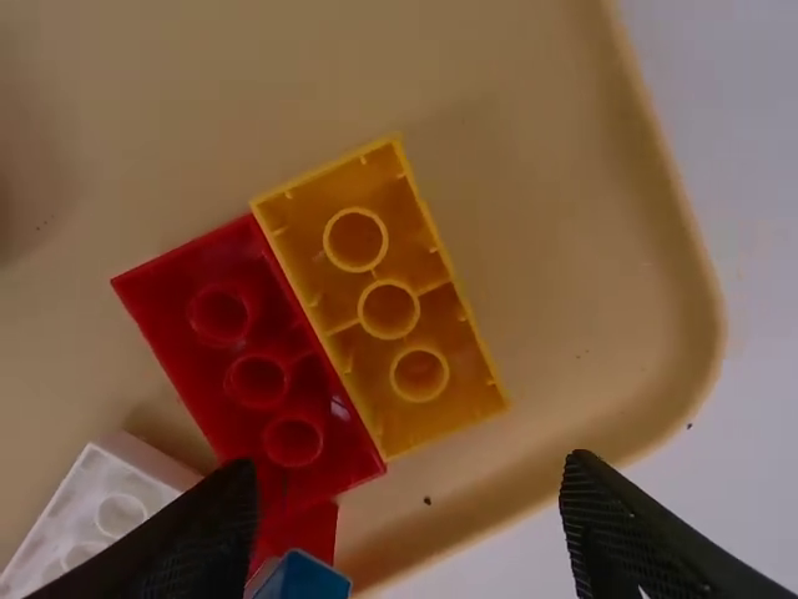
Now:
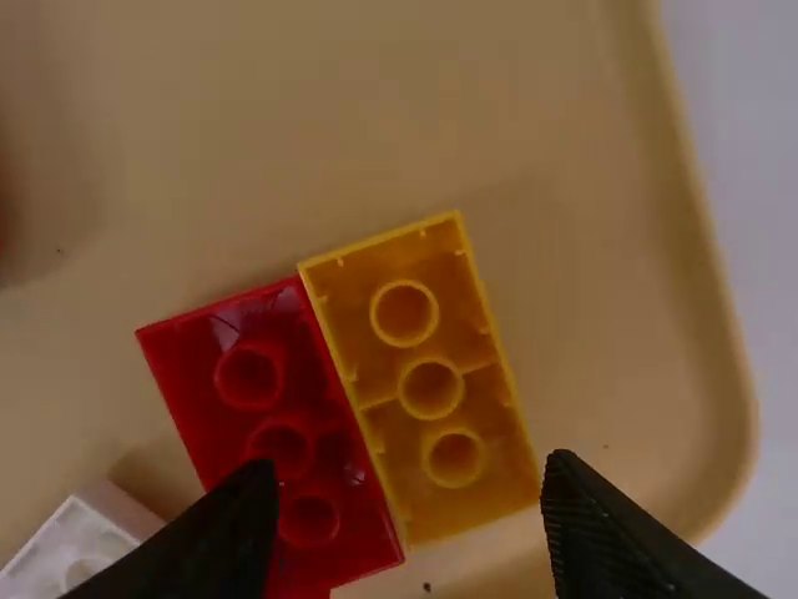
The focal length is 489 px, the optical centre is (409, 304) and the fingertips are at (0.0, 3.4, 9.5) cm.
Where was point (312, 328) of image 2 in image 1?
[270, 261]
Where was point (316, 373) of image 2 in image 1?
[282, 305]
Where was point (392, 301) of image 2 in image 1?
[343, 229]
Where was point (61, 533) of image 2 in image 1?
[88, 477]
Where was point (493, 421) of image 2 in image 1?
[452, 336]
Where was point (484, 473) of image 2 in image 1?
[448, 386]
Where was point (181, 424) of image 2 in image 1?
[166, 365]
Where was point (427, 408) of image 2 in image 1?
[388, 329]
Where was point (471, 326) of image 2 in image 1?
[422, 246]
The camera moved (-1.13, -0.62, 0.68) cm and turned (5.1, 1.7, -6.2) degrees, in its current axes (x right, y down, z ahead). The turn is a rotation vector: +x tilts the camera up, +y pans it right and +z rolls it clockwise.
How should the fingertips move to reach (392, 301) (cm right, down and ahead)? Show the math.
In image 1: (343, 229)
Lens distortion: small
With the camera's turn undone = (343, 229) rotated by (-5.1, -1.7, 6.2) degrees = (335, 265)
Disparity in x = 335 − 392 = -57 px
Pixels from centre = 335 − 409 = -74 px
Depth = (focal length × move right − pixels from centre × move ahead) ÷ disparity = (489 × (-1.13) − (-74) × 0.68) ÷ (-57) = (-552.57 − (-50.32)) ÷ (-57) = -502.25 ÷ (-57) = 8.8 cm
Right of the camera = (x − centre x) × depth ÷ focal length = (392 − 409) × 8.8 ÷ 489 = -0.3 cm
Down from the camera = (y − centre y) × depth ÷ focal length = (301 − 304) × 8.8 ÷ 489 = -0.1 cm
From the fingertips = (right, down, depth) − fingertips = (-0.3, -0.1, 8.8) − (0.0, 3.4, 9.5) = (-0.3, -3.5, -0.7) cm
Between the fingers? no
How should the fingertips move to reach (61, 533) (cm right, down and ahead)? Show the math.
In image 1: (88, 477)
Lens distortion: small
With the camera's turn undone = (88, 477) rotated by (-5.1, -1.7, 6.2) degrees = (35, 493)
Disparity in y = 493 − 533 = -40 px
Pixels from centre = 493 − 304 = 189 px
Depth = (focal length × move down − pixels from centre × move ahead) ÷ disparity = (489 × (-0.62) − 189 × 0.68) ÷ (-40) = (-303.18 − 128.52) ÷ (-40) = -431.7 ÷ (-40) = 10.8 cm
Right of the camera = (x − centre x) × depth ÷ focal length = (61 − 409) × 10.8 ÷ 489 = -7.7 cm
Down from the camera = (y − centre y) × depth ÷ focal length = (533 − 304) × 10.8 ÷ 489 = 5.1 cm
From the fingertips = (right, down, depth) − fingertips = (-7.7, 5.1, 10.8) − (0.0, 3.4, 9.5) = (-7.7, 1.7, 1.3) cm
Between the fingers? no
